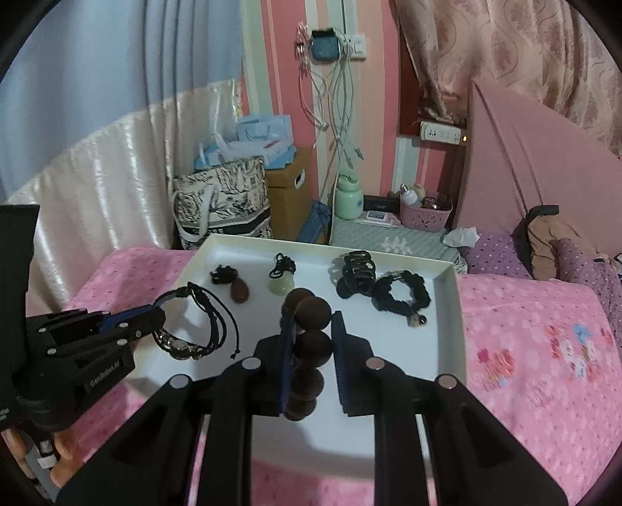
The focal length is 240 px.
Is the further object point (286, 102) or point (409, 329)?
point (286, 102)

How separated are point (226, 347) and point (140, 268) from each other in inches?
9.05

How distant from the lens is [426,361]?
0.208 m

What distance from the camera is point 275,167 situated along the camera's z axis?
0.644 m

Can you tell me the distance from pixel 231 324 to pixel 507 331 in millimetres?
331

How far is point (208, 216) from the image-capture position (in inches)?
21.42

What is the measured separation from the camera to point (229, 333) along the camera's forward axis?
0.811 feet

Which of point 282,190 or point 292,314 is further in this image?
point 282,190

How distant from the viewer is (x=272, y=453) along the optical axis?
0.156m

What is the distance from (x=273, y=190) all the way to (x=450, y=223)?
25.23 inches

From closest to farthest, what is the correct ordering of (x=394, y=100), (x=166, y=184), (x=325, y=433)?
(x=325, y=433) < (x=166, y=184) < (x=394, y=100)

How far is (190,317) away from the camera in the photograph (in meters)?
0.264

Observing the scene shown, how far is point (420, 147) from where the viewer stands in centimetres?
73.3

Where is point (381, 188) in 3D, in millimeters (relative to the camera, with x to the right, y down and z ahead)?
(274, -259, 885)

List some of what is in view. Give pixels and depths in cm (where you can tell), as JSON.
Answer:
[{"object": "shallow white tray", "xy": [447, 311], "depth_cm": 23.3}, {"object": "pale green jade pendant", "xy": [282, 282], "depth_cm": 28.4}, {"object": "dark wooden bead bracelet", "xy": [311, 311]}, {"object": "black scrunchie", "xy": [400, 296], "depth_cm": 26.7}, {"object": "brown teardrop pendant", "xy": [240, 290], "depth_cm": 28.0}]

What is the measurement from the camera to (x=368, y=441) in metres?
0.159

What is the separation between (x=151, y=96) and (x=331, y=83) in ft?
1.874

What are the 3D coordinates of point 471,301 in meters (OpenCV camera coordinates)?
(0.200, 0.057, 0.247)
